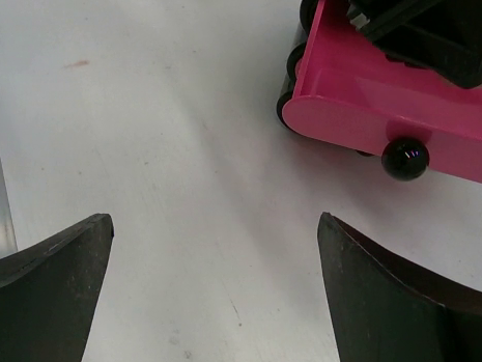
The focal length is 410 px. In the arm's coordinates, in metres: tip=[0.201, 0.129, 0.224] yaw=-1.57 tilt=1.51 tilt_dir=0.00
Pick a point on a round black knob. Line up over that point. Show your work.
Round black knob: pixel (404, 159)
Spot straight below the gripper: (196, 355)
Gap right in the image ≈ 0.127 m
Gap up in the image ≈ 0.094 m
Image right, in the arm's axes = (cos(yaw), sin(yaw)) = (cos(-1.57), sin(-1.57)) = (0.001, -1.000)
Image up, in the arm's axes = (-sin(yaw), cos(yaw)) = (1.000, 0.001)
Move = gap right × image right + gap up × image up = 0.127 × (0.001, -1.000) + 0.094 × (1.000, 0.001) = (0.094, -0.127) m
New position = tip + move = (0.201, 0.129) + (0.094, -0.127) = (0.295, 0.002) m
Distance to move = √(0.094² + (-0.127)²) = 0.158 m
Lined up to begin with (within 0.02 m)? 0.158 ≥ 0.02, so no
